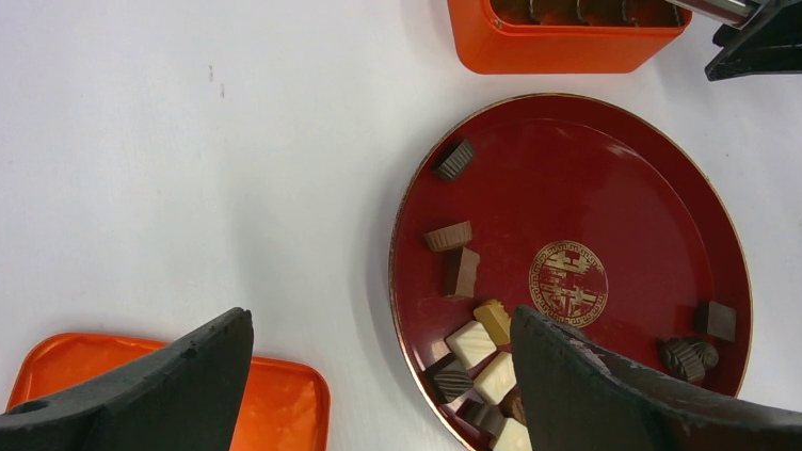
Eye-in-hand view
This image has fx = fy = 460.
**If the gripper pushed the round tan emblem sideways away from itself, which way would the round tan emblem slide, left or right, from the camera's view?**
right

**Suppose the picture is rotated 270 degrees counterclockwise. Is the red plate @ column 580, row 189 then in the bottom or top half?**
bottom

